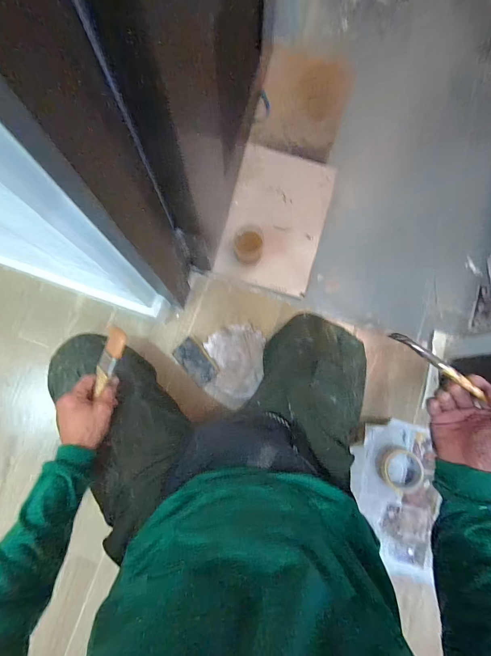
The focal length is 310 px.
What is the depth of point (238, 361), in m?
0.750
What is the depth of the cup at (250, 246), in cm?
79.3
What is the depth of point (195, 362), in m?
0.761
